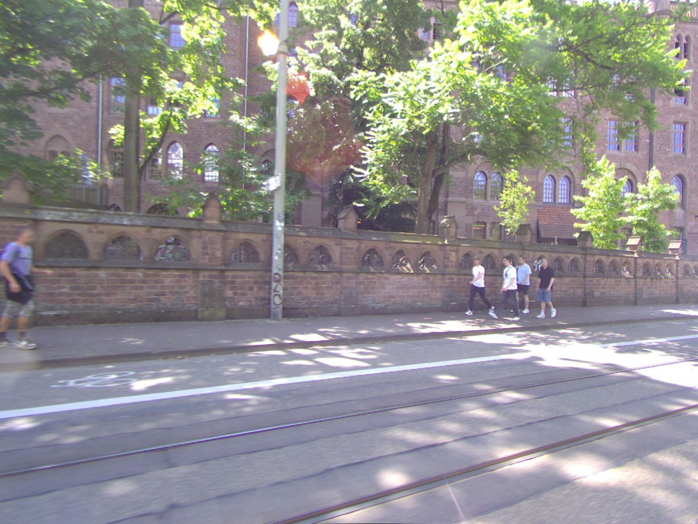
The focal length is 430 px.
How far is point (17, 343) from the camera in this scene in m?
7.04

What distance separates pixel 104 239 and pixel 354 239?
18.8ft

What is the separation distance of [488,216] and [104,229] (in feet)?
86.7

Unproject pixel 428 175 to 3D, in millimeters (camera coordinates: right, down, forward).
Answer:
(2820, -2934, 15040)

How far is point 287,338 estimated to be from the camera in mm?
8268

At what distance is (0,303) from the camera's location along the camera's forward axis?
697cm

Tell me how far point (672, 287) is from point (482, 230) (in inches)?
509

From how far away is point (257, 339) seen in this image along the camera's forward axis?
26.4ft

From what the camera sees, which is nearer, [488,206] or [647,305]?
[647,305]

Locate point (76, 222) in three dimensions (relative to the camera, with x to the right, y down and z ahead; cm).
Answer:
(-538, -75, 883)

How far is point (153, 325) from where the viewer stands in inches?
349

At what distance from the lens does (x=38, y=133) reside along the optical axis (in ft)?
34.5

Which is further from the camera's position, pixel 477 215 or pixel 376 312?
pixel 477 215

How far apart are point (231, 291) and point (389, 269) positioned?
4.40 m

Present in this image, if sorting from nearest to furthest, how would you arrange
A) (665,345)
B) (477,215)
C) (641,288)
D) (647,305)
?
(665,345), (647,305), (641,288), (477,215)

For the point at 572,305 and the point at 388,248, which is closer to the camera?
the point at 388,248

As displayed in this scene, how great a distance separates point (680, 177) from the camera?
102 feet

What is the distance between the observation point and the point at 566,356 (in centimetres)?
719

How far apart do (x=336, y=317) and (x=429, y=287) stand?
11.6 ft

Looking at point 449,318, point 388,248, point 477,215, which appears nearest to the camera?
point 449,318

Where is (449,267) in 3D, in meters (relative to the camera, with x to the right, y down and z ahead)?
(3.13, 0.16, 13.12)

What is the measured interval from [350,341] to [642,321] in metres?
10.1

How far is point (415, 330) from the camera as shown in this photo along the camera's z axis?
9550 mm
